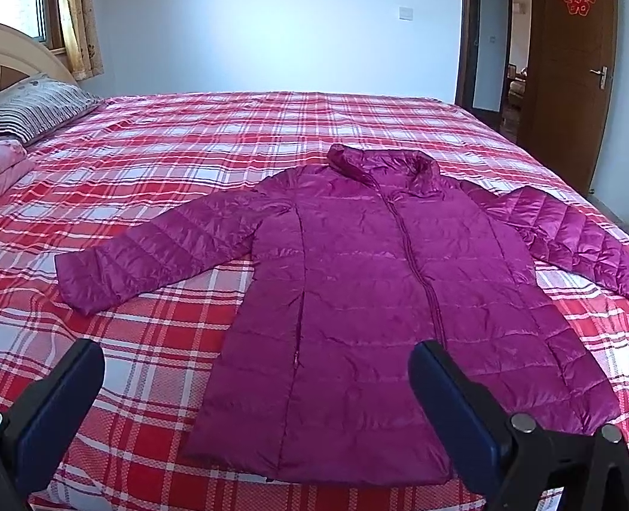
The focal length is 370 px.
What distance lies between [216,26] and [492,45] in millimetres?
3252

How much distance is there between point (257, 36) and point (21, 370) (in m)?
2.319

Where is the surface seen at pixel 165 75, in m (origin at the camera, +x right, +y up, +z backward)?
(-0.955, 1.198, -2.084)

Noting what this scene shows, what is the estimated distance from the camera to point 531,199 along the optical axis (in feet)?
1.869

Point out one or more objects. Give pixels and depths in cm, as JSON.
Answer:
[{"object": "red plaid bed", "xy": [12, 303], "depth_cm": 34.7}, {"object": "striped pillow", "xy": [29, 111], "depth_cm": 87.2}, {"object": "magenta quilted hooded jacket", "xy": [378, 297], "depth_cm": 41.6}]

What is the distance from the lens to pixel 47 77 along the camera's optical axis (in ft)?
4.001

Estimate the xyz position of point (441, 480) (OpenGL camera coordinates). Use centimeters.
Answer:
(11.5, -18.8, -25.7)

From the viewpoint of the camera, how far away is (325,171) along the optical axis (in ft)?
2.228

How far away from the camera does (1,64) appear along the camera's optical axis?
90.4 cm

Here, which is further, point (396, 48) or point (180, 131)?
point (396, 48)

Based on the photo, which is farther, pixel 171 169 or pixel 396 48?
pixel 396 48

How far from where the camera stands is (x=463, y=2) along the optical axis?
6.492 ft

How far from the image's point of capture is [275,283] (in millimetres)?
431

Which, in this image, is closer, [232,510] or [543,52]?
[232,510]

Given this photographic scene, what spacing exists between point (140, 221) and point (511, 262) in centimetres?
57.0

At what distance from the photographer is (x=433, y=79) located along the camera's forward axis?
230.0 centimetres

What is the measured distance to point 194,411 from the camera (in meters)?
0.298

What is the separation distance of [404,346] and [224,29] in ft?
7.596
